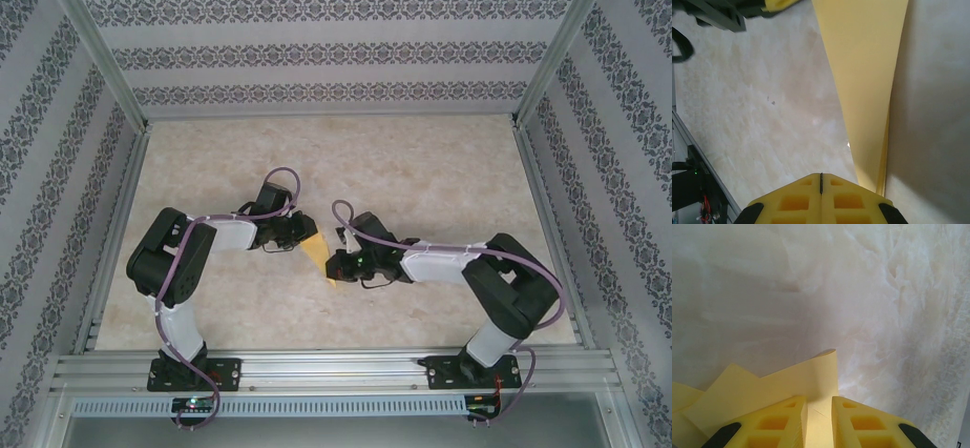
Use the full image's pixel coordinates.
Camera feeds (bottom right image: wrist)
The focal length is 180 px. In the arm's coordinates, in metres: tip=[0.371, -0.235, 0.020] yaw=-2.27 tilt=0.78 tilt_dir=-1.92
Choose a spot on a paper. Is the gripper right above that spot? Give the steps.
Paper: pixel (788, 382)
Spot straight below the gripper: (811, 400)
Error right in the picture ~ -0.015 m
Error up in the picture ~ 0.015 m
Picture right, in the arm's axes = (cos(yaw), sin(yaw)) = (cos(-2.27), sin(-2.27)) = (-0.644, -0.765)
Picture up, in the arm's axes = (-sin(yaw), cos(yaw)) = (0.765, -0.644)
Move = error right * picture right + error up * picture up = -0.015 * (-0.644, -0.765) + 0.015 * (0.765, -0.644) = (0.021, 0.002) m
Target = tip + move = (0.371, -0.235) + (0.021, 0.002) = (0.392, -0.233) m
Distance to move = sqrt(0.021**2 + 0.002**2) = 0.021 m
Lined up (within 0.02 m)? 0.021 >= 0.02, so no
